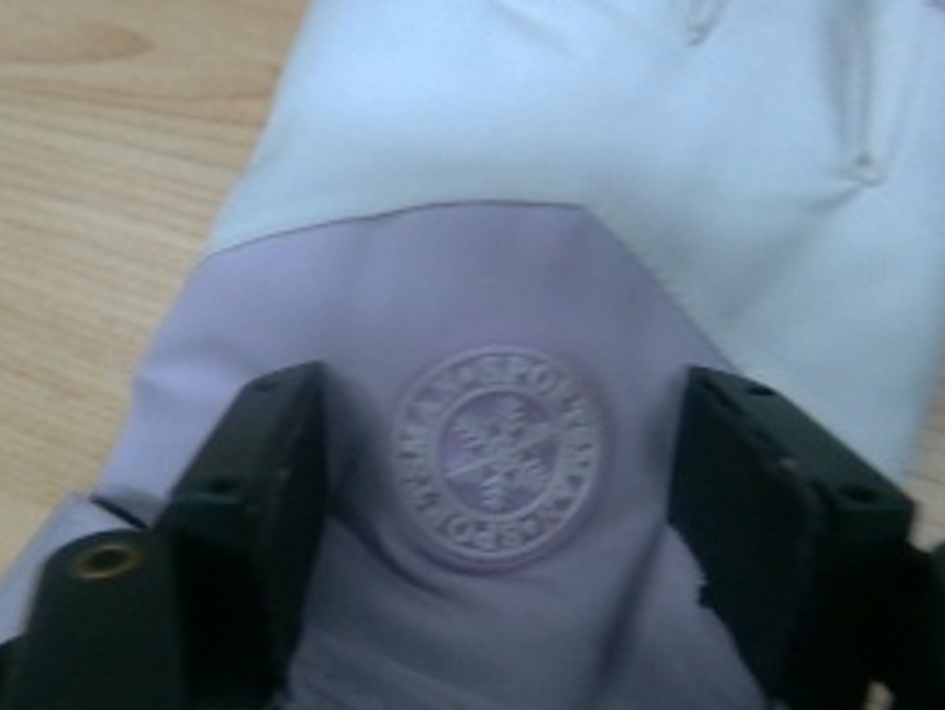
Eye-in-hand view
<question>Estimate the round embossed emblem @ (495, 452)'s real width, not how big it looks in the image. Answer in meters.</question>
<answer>0.027 meters</answer>
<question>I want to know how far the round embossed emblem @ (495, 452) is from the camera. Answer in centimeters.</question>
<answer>9.9 centimeters</answer>
